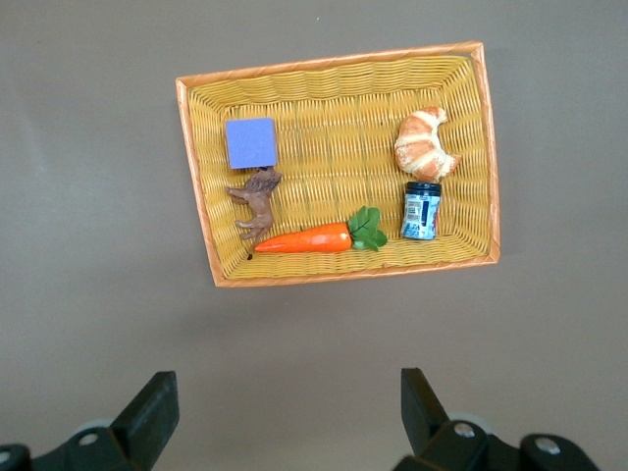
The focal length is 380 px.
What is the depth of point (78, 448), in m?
0.10
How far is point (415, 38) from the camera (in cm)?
52.2
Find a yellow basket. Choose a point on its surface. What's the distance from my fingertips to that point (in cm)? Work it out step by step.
Where the fingertips would meet: at (291, 375), depth ≈ 16.4 cm
Yellow basket: at (201, 177), depth ≈ 50.3 cm
Forward = object depth - fingertip depth = 50.3 - 16.4 = 33.9 cm
Right of the fingertips ≈ -14.1 cm
Down from the fingertips ≈ -13.9 cm
Straight-line distance = sqrt(forward^2 + right^2 + down^2) = sqrt(33.9^2 + (-14.1)^2 + (-13.9)^2) = 39.3 cm
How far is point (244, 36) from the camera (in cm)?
53.1
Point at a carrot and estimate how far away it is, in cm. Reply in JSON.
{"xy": [305, 238], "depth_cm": 54.6}
